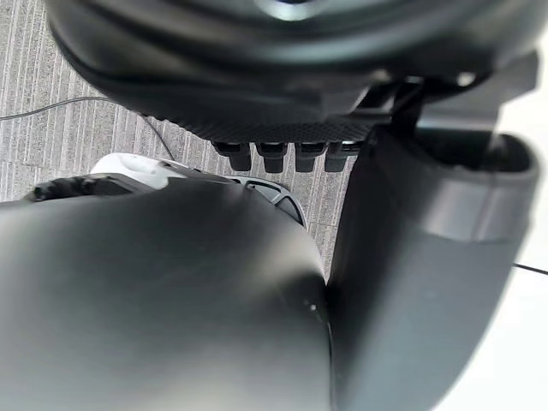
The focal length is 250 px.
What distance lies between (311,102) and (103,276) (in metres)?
0.07

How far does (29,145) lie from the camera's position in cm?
58.6

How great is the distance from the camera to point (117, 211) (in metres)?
0.08

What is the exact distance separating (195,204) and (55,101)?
0.73m

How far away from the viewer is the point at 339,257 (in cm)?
7.7

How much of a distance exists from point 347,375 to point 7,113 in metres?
0.89

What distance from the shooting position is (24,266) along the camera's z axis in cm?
6.0

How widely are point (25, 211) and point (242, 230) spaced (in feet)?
0.22

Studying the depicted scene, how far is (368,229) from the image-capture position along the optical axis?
6.1 centimetres

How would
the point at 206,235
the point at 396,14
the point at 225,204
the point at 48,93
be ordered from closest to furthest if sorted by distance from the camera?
the point at 396,14, the point at 206,235, the point at 225,204, the point at 48,93

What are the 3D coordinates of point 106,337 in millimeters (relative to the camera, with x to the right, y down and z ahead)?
(-39, 25, 54)

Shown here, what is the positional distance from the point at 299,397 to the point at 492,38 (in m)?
0.08

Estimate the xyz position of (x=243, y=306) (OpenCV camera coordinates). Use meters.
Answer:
(-0.012, 0.025, 0.073)

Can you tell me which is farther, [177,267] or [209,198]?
[209,198]

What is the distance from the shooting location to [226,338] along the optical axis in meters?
0.06

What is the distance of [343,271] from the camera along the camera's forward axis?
0.238 ft

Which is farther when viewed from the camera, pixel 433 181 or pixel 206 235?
pixel 206 235

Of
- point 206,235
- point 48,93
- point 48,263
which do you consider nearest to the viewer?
point 48,263

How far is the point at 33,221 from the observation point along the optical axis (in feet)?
0.24

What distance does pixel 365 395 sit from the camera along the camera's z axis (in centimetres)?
6.9

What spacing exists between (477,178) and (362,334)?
43 mm

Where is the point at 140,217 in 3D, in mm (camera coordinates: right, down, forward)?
(-49, -1, 86)

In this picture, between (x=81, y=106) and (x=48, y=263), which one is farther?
(x=81, y=106)
